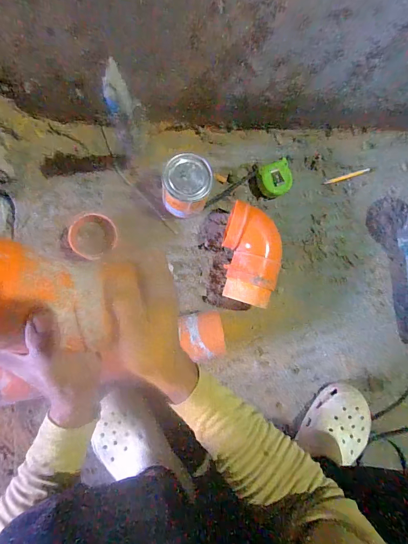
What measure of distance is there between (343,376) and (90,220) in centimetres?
55.0

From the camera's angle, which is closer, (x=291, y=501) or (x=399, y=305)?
(x=291, y=501)

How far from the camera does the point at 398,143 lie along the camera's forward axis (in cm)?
61.7

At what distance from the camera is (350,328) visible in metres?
0.64

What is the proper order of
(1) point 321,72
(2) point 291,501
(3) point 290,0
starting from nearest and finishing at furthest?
(2) point 291,501
(3) point 290,0
(1) point 321,72

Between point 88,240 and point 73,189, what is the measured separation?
112 millimetres

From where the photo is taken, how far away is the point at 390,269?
2.028 ft

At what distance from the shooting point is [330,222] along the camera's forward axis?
2.149 ft

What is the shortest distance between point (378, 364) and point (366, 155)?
15.84 inches

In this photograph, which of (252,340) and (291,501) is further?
(252,340)

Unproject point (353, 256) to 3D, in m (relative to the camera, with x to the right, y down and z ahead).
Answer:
(0.296, -0.030, 0.641)

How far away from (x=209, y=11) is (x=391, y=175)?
428 mm

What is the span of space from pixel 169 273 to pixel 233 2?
0.46 m

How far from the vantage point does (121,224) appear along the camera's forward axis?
0.61 meters

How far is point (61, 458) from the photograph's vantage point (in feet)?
1.05

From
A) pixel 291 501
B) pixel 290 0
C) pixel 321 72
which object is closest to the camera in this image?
pixel 291 501

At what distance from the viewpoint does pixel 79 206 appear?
606 millimetres

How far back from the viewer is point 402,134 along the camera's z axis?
2.006 feet

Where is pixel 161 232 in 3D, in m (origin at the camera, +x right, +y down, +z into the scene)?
(-0.079, -0.073, 0.609)

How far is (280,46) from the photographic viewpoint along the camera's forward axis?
1.816 ft

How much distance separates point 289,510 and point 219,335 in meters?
0.32

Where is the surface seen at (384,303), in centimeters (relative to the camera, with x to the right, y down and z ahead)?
(34.8, 6.1, 62.7)
